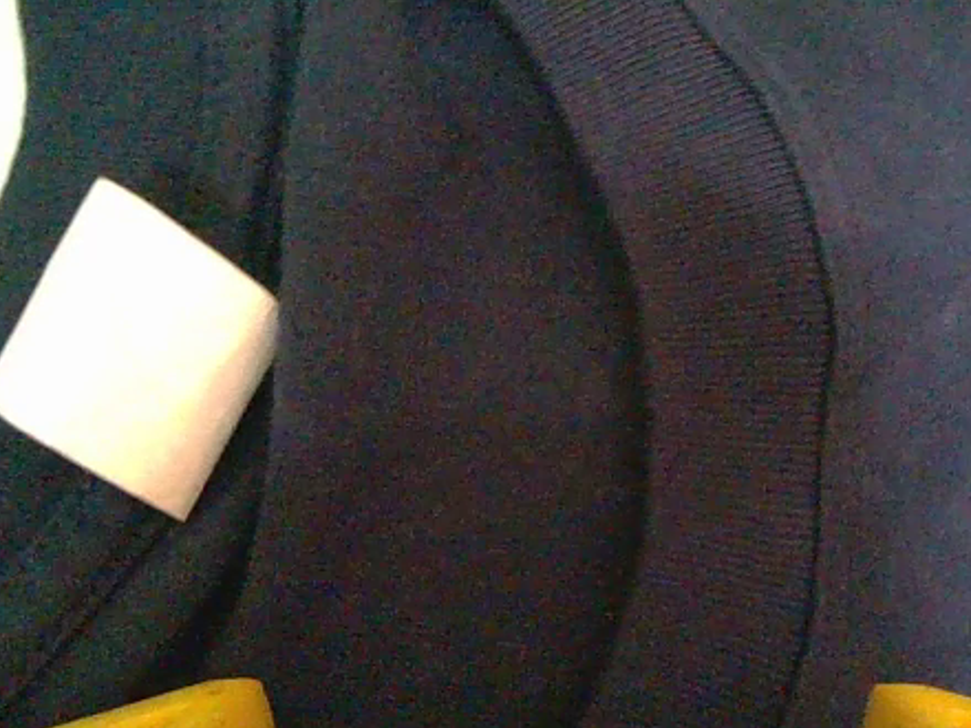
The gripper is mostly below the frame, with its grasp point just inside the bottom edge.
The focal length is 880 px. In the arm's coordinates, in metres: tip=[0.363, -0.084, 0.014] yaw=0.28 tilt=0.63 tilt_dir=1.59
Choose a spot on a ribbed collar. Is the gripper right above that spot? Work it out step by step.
Ribbed collar: at (735, 226)
Spot straight below the gripper: (552, 712)
Gap right in the image ≈ 0.021 m
Gap up in the image ≈ 0.058 m
Image right, in the arm's axes = (cos(yaw), sin(yaw)) = (cos(0.28), sin(0.28)) = (0.961, 0.276)
Image up, in the arm's axes = (-sin(yaw), cos(yaw)) = (-0.276, 0.961)
Move = gap right × image right + gap up × image up = 0.021 × (0.961, 0.276) + 0.058 × (-0.276, 0.961) = (0.004, 0.062) m
Target = tip + move = (0.363, -0.084) + (0.004, 0.062) = (0.367, -0.022) m
Length of the move = √(0.004² + 0.062²) = 0.062 m
Lined up (within 0.02 m)? 0.062 ≥ 0.02, so no
